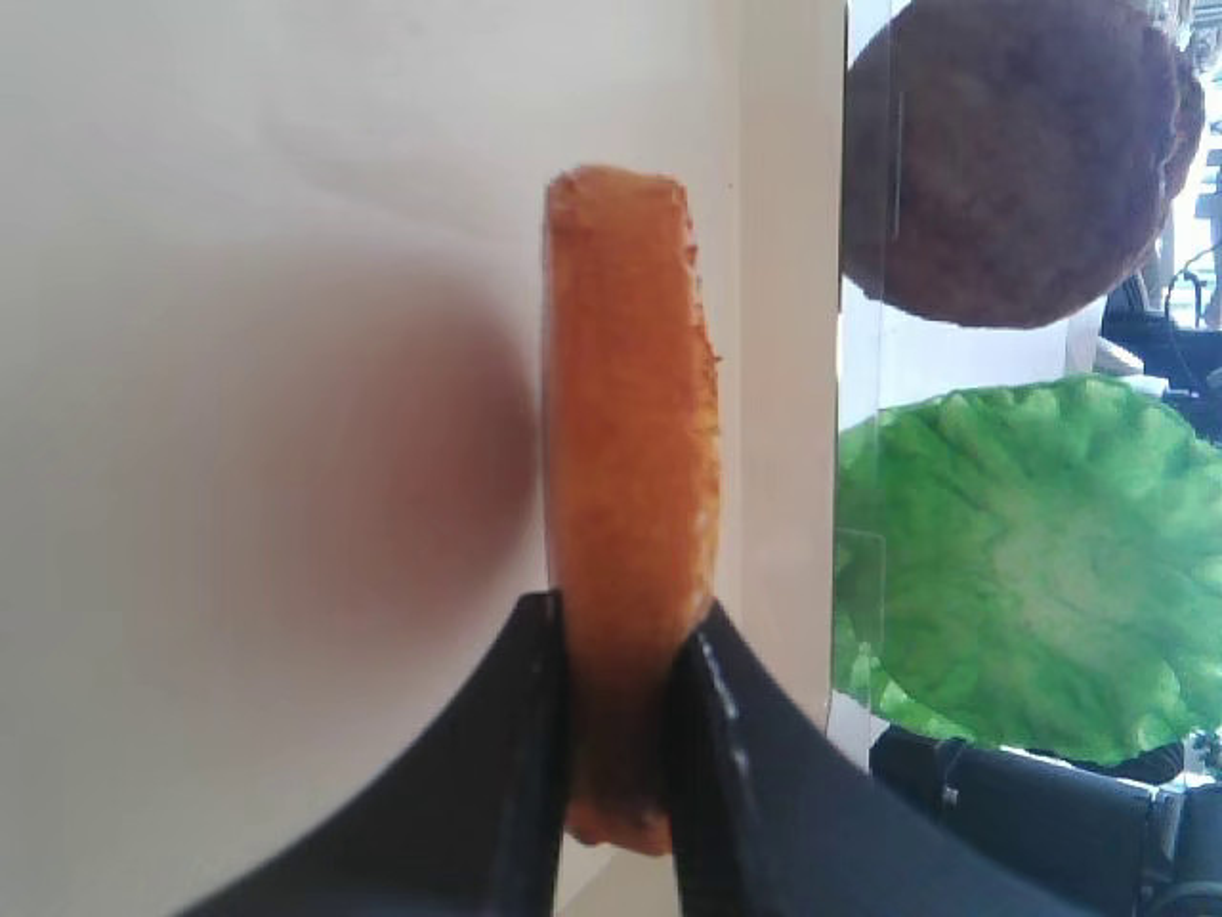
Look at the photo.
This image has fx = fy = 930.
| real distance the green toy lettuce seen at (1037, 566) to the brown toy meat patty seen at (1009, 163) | 11.8 centimetres |
